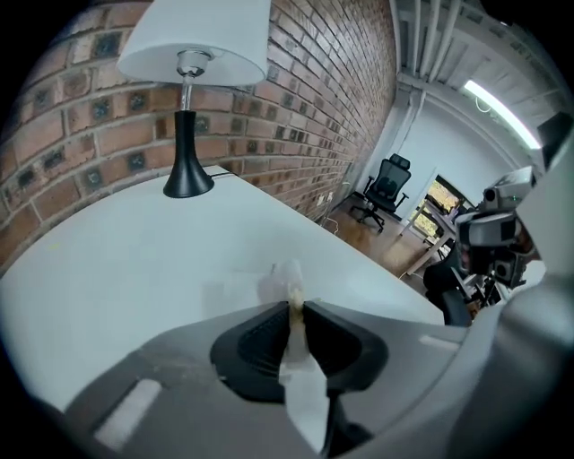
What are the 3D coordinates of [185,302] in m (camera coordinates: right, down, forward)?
(-0.088, 0.056, 0.089)

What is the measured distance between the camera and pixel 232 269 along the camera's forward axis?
0.412 feet

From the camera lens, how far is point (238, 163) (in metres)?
0.380

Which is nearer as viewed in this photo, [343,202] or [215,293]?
[215,293]

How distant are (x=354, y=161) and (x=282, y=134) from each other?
1426 millimetres

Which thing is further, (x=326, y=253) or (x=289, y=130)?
(x=289, y=130)

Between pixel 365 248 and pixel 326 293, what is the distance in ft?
5.400

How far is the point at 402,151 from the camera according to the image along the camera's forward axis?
6.332ft

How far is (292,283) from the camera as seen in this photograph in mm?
134

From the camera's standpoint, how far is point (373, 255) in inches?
57.71

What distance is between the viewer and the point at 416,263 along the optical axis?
4.097ft

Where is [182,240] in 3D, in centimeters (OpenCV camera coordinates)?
(-12.4, 0.7, 13.1)

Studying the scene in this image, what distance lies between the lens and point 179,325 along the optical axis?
7.5cm

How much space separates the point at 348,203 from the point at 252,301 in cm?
256.9

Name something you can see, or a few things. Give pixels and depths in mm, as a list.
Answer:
- crumpled white paper tissue (290, 285): 130 mm

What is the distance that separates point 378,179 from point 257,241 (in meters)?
2.414

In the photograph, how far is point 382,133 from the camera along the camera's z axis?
1982mm

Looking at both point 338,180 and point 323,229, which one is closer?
point 323,229
